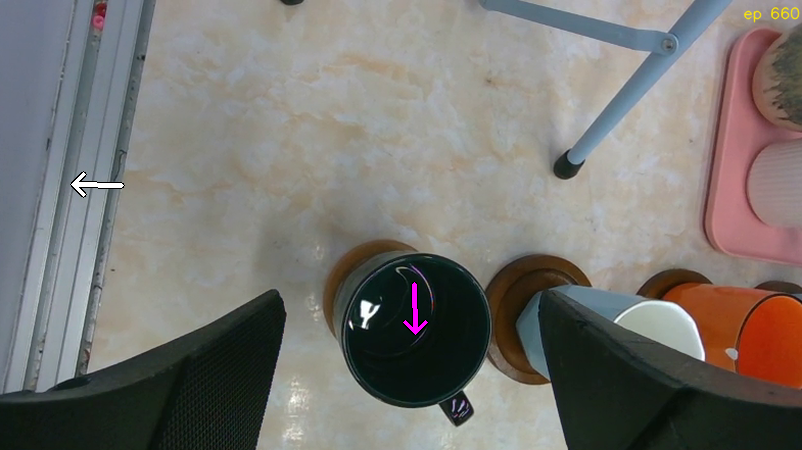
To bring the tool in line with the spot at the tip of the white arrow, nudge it left.
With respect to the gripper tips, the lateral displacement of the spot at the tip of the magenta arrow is 0.3 cm to the right.
